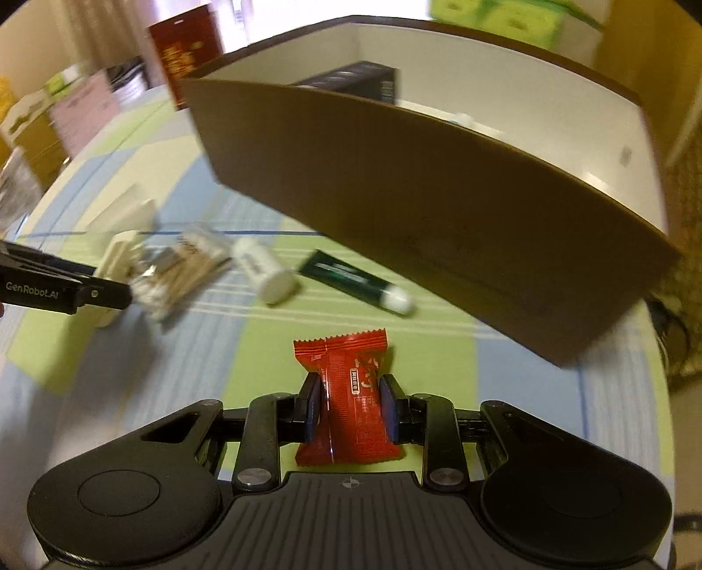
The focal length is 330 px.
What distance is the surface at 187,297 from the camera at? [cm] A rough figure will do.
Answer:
22 centimeters
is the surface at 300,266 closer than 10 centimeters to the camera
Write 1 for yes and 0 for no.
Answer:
0
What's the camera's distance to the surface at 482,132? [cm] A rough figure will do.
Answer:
31 centimeters
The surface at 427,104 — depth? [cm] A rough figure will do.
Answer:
34 centimeters
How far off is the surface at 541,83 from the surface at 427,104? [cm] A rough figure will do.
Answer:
15 centimeters
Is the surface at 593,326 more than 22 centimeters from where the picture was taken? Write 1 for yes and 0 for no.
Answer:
0
